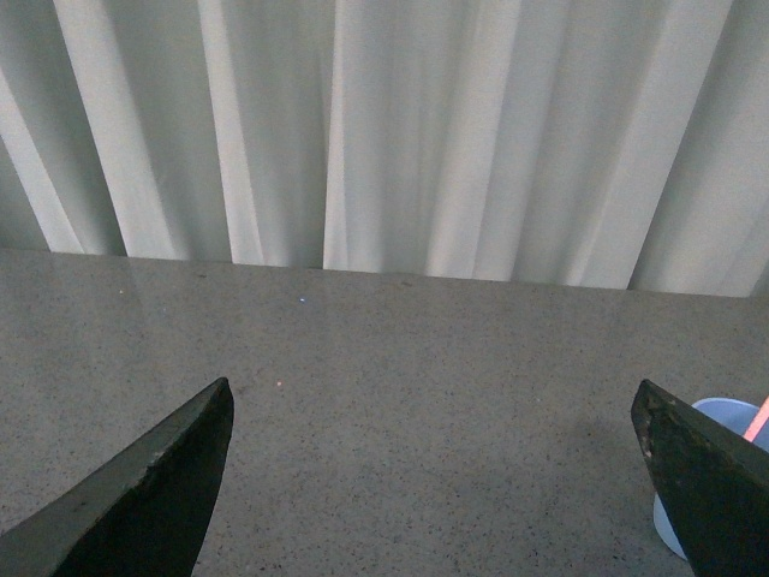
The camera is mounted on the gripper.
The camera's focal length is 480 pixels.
Relative to the gripper, where exactly is the chopstick at pixel (757, 421): left/right, above/below, ahead/behind in cm?
Answer: right by 22.4, down by 14.7, forward by 14.0
